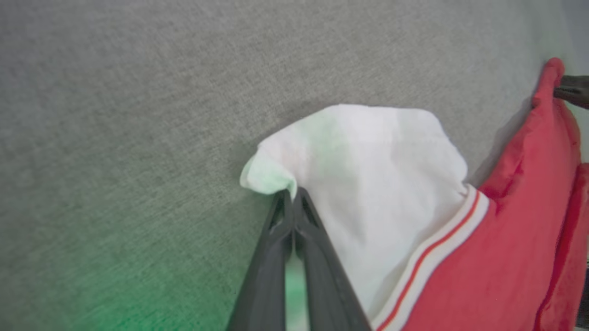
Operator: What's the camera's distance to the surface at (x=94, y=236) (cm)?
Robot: Roughly 8.8 centimeters
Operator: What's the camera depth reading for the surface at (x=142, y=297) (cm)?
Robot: Roughly 9.2 centimeters
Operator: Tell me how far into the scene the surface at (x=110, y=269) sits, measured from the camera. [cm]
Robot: Roughly 8.9 centimeters
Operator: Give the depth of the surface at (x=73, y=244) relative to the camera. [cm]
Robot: Roughly 8.5 centimeters
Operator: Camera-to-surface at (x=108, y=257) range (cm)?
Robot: Roughly 8.9 centimeters
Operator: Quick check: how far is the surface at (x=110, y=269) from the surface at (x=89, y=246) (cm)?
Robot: Roughly 1.3 centimeters
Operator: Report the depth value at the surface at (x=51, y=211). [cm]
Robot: Roughly 8.3 centimeters
